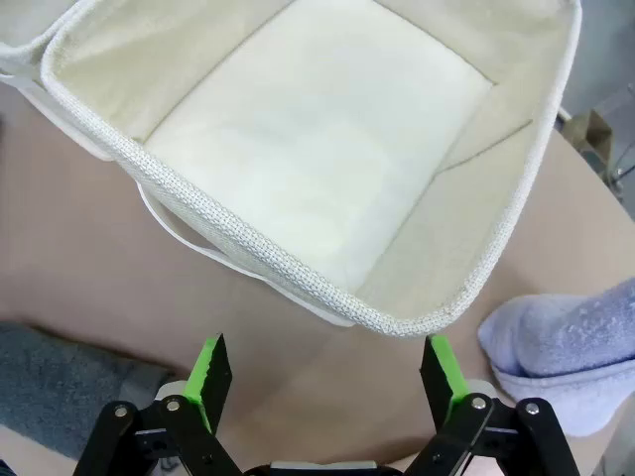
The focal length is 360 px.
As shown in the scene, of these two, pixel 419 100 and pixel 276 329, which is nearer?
pixel 276 329

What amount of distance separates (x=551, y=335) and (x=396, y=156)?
0.175 meters

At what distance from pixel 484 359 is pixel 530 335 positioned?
0.069 metres

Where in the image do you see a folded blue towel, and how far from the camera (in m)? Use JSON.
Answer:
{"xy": [571, 342], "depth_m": 0.161}

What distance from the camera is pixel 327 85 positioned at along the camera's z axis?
278mm

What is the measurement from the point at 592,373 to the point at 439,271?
11.9cm

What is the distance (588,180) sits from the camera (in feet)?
1.008

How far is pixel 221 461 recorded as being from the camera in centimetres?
7.2

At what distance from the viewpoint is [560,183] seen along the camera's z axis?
299 mm

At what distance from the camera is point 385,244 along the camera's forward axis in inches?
10.31

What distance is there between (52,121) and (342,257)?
0.278 m

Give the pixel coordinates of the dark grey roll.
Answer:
[60,377]

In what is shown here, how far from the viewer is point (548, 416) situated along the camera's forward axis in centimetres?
7.9

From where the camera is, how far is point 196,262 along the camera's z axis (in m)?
0.244

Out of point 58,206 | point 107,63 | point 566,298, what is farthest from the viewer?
point 58,206

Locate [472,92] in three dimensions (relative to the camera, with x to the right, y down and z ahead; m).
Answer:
(0.144, -0.143, 0.295)

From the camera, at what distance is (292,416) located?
236 millimetres

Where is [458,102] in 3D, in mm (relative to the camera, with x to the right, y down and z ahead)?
(127, -129, 291)

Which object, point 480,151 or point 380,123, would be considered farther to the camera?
point 380,123
